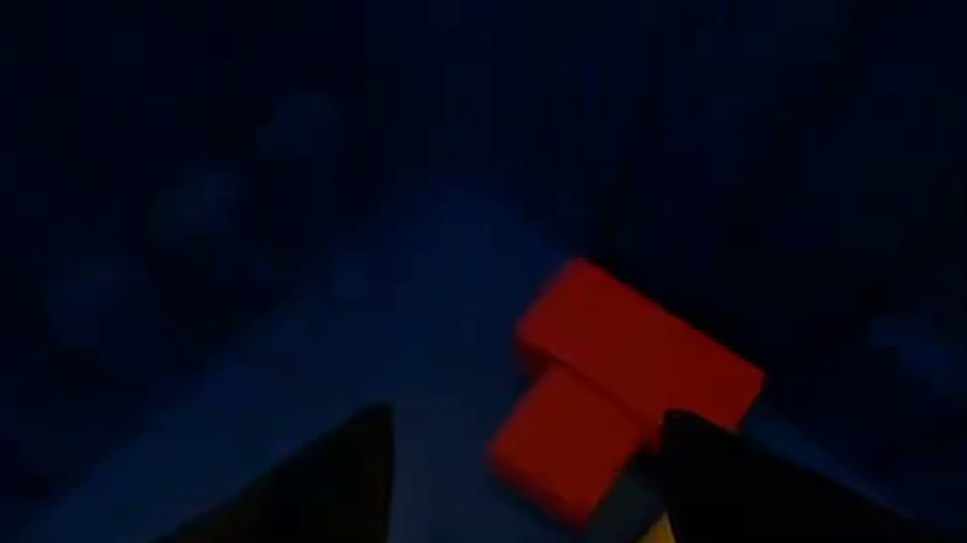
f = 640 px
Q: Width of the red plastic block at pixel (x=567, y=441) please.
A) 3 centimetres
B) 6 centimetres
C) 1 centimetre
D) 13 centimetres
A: A) 3 centimetres
